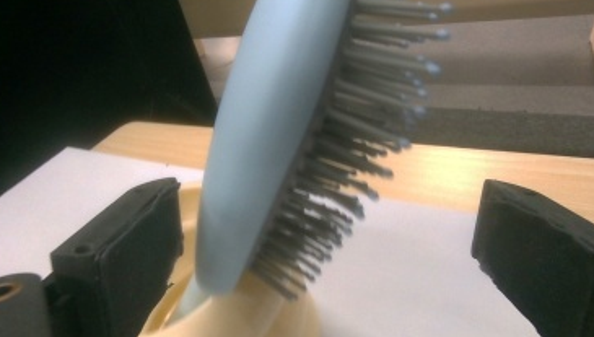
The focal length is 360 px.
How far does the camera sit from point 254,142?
91 millimetres

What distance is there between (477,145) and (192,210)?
53.63 inches

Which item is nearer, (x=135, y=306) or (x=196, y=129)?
(x=135, y=306)

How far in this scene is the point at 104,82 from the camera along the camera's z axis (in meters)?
1.264

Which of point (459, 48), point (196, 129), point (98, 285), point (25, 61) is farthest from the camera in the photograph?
point (459, 48)

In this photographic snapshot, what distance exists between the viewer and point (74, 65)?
1.166 m

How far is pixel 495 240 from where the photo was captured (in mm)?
86

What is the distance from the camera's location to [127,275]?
69 mm

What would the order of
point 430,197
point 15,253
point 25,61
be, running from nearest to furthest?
point 430,197 → point 15,253 → point 25,61

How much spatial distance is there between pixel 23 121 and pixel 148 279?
127.3 cm

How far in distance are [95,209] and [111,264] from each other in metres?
0.348

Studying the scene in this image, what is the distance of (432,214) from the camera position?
260mm

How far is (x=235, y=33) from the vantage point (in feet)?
5.819

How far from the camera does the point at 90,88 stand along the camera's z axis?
1222mm

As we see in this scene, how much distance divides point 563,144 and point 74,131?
66.55 inches

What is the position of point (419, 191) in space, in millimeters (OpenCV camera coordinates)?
(105, 20, 306)

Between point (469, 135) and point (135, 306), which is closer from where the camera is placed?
point (135, 306)

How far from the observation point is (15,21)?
101.1 cm

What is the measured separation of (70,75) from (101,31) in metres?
0.194

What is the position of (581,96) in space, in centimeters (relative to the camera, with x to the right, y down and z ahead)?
(109.8, -27.6, 136.5)

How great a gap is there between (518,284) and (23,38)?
52.99 inches

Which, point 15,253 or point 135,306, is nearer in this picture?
point 135,306

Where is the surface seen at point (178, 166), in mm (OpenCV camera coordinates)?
(-132, -2, 392)
